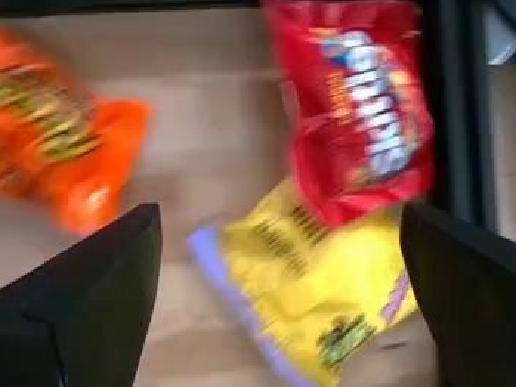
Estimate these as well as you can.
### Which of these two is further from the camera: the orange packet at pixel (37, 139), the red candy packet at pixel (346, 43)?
The red candy packet

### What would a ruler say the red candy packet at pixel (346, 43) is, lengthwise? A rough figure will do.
8 centimetres

